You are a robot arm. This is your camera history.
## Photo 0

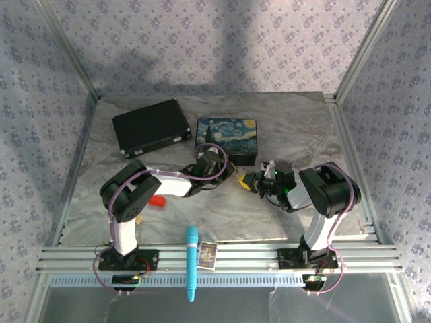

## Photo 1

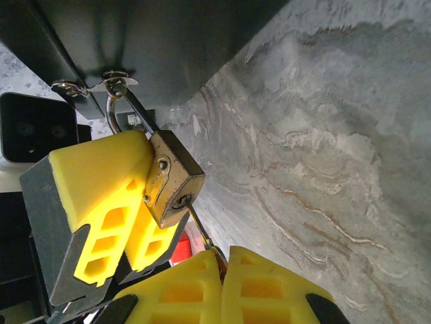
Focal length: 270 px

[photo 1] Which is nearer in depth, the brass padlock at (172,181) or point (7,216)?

The brass padlock at (172,181)

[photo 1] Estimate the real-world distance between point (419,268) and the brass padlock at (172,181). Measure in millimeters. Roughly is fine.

Approximately 73 millimetres

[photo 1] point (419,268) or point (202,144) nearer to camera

Point (419,268)

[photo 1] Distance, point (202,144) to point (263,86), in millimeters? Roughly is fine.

Approximately 112 millimetres

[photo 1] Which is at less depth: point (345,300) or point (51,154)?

Point (345,300)

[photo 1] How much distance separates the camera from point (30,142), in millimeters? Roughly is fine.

Approximately 156 millimetres

